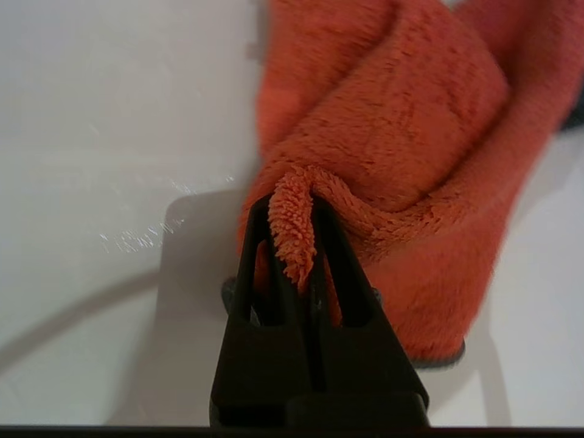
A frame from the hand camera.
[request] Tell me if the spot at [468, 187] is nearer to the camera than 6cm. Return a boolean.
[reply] False
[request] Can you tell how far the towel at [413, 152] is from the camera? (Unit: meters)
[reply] 0.128m.
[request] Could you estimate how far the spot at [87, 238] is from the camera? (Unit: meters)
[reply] 0.131m.
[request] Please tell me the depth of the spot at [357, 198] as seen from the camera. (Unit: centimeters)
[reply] 12.6cm.
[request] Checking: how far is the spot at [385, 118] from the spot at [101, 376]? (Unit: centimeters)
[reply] 12.9cm.
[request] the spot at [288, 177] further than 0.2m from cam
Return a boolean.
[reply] False
